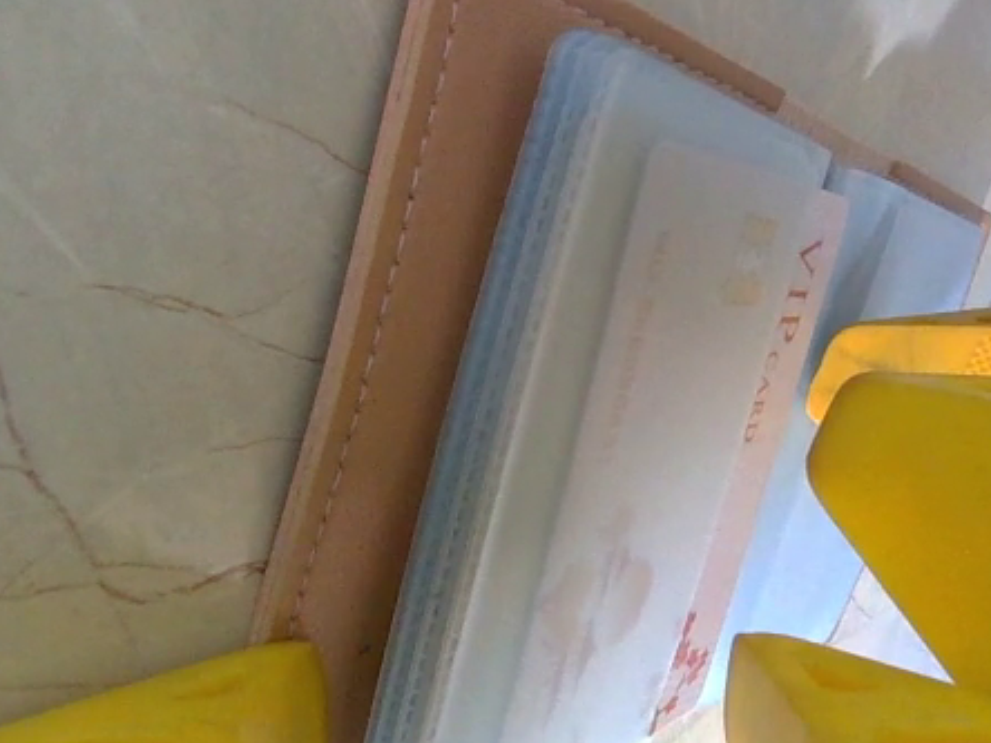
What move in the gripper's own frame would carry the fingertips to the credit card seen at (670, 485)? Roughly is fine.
1 inch right; 0 inches up; 1 inch forward
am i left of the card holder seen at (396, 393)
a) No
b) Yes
a) No
